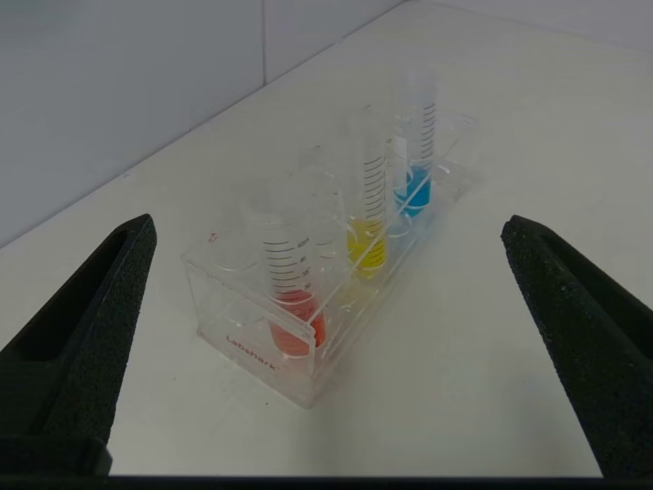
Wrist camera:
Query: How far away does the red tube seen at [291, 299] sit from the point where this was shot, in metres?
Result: I'd say 0.222 m.
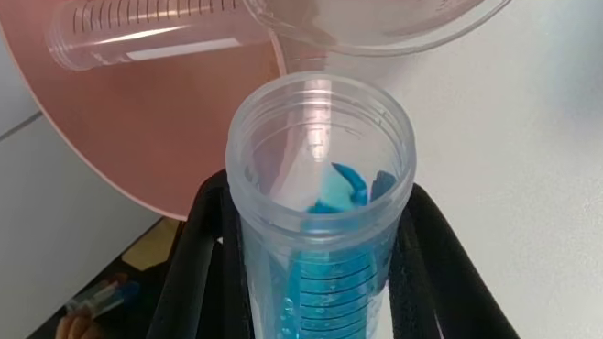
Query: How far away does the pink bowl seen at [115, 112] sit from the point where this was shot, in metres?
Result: I'd say 0.286 m.
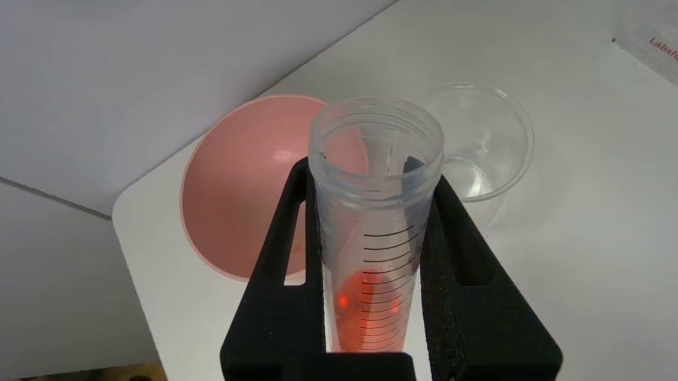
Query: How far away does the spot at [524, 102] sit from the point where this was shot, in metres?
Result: I'd say 0.343 m.
